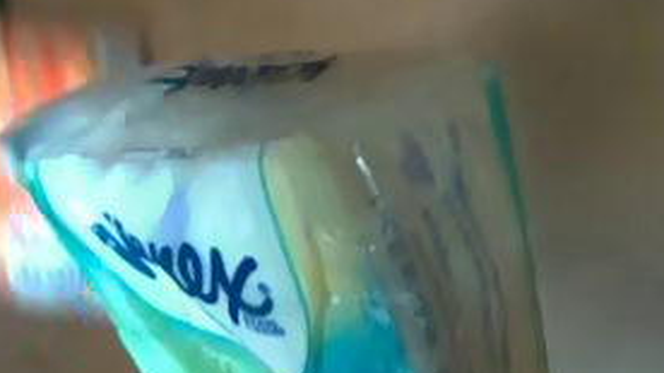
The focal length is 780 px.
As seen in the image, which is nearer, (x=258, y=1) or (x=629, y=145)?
(x=629, y=145)

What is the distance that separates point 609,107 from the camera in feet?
0.66

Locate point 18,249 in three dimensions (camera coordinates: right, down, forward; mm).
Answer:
(-96, 20, 261)

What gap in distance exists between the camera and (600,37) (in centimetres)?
19.9

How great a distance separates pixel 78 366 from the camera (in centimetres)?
30.4

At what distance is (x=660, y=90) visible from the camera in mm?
195

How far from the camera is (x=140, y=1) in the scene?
255 mm

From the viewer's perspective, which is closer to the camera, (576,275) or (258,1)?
(576,275)

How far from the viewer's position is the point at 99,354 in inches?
11.75

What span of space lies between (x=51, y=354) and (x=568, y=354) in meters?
0.20

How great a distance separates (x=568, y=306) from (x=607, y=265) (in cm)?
1.7

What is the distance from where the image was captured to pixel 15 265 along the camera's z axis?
26.4 cm

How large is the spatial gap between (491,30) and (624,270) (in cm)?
7.6

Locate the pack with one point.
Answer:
(304, 311)

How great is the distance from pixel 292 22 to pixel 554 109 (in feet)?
0.26

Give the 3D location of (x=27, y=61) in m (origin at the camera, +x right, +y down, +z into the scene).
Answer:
(-0.090, -0.037, 0.257)

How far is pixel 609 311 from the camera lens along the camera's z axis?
213 mm
